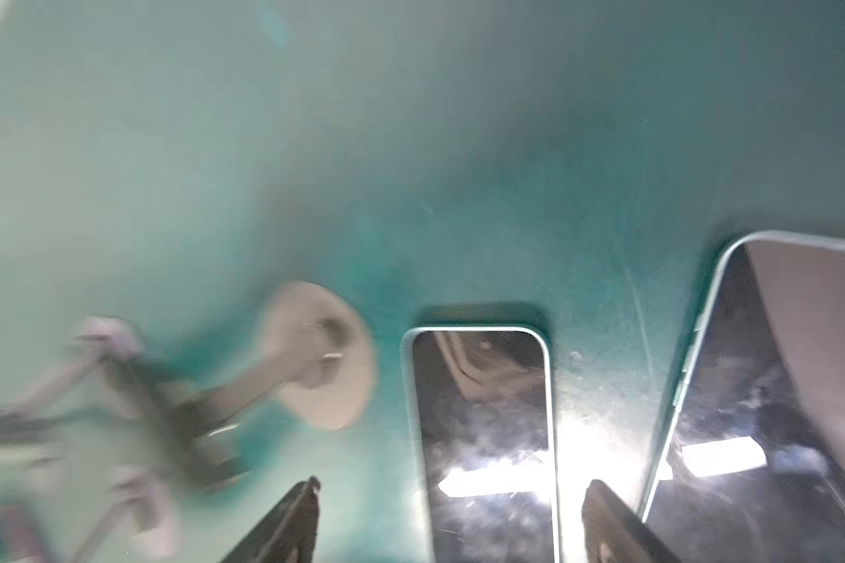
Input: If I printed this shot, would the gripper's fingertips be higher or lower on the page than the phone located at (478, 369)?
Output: Lower.
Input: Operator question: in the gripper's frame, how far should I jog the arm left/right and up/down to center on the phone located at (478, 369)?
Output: 1.7 cm right; 2.0 cm down.
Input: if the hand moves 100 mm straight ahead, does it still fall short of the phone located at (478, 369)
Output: No.
